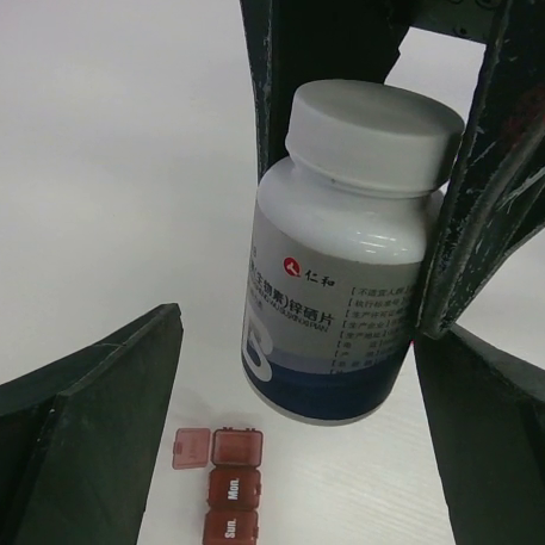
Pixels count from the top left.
Question: Any idea how wide the white pill bottle is in cm? Use a full sentence.
Answer: The width of the white pill bottle is 4.0 cm.

Question: Give the true size of the white pill bottle along its longest axis. In cm, please. Use a full sentence.
Answer: The estimated length of the white pill bottle is 8.9 cm.

Question: The lid at (193, 441) is how far from the camera in cm? Use a full sentence.
Answer: Relative to the camera, the lid at (193, 441) sits at a depth of 34.3 cm.

Question: depth of the white pill bottle
In cm, please. Use a full sentence.
Answer: The white pill bottle appears at a camera distance of 9.8 cm.

